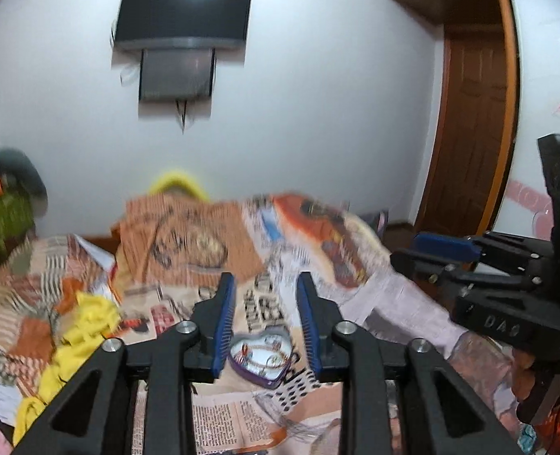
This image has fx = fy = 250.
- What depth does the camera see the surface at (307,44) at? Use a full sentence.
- The surface at (307,44) has a depth from the camera of 4.0 feet.
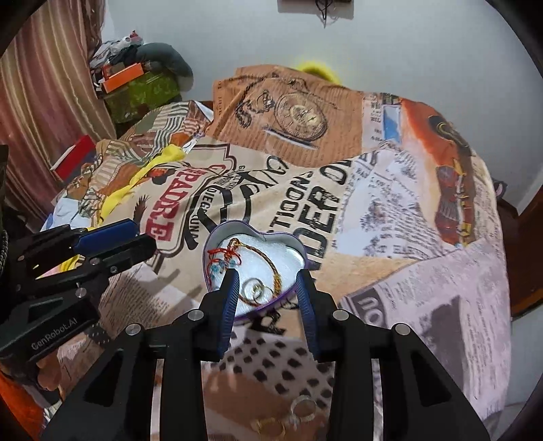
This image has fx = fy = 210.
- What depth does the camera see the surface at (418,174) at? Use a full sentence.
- The surface at (418,174) has a depth from the camera of 0.9 feet.
